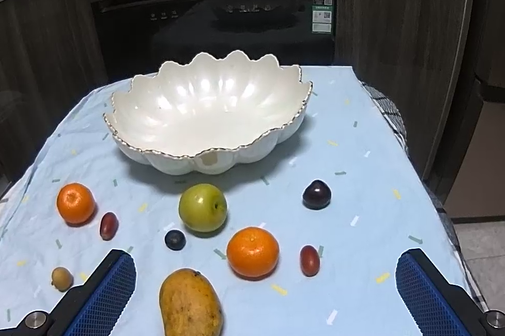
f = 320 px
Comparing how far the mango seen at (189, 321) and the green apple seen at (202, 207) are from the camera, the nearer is the mango.
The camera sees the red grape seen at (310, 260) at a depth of 0.265 m.
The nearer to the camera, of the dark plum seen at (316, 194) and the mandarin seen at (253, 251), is the mandarin.
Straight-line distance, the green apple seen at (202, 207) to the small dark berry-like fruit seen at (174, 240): 0.045 m.
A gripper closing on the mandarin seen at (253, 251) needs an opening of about 0.046 m.
